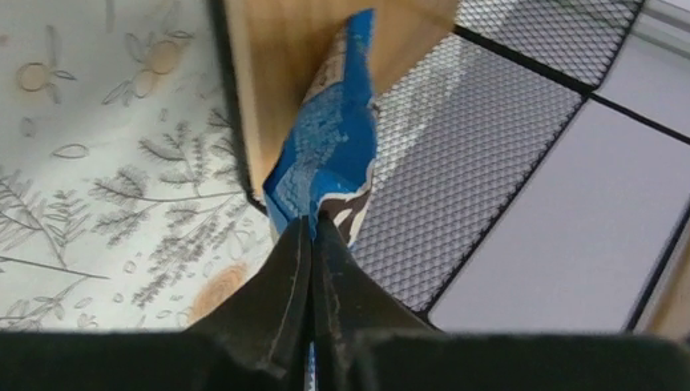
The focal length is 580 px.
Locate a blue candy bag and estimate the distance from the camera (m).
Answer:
[329, 140], 0.155 m

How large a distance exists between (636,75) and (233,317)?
0.495 metres

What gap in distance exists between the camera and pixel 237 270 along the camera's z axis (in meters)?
0.298

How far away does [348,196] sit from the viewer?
144mm

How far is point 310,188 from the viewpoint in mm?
141

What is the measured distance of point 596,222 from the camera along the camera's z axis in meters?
0.458

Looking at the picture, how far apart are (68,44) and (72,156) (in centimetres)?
3.6

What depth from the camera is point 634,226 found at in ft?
1.485

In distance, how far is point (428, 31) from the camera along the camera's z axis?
0.287 m

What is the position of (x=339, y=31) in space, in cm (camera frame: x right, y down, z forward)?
(-0.2, -6.3, 21.6)

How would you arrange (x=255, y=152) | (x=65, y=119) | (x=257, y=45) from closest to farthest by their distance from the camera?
1. (x=65, y=119)
2. (x=257, y=45)
3. (x=255, y=152)

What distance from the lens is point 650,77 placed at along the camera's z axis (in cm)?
48.3

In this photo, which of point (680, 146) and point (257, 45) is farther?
point (680, 146)

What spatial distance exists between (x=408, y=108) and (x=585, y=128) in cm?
18.7

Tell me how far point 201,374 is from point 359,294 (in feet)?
0.197

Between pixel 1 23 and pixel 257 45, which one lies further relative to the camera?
pixel 257 45

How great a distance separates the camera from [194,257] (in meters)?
0.253

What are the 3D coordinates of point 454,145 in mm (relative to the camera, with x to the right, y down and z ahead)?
(92, -43, 493)
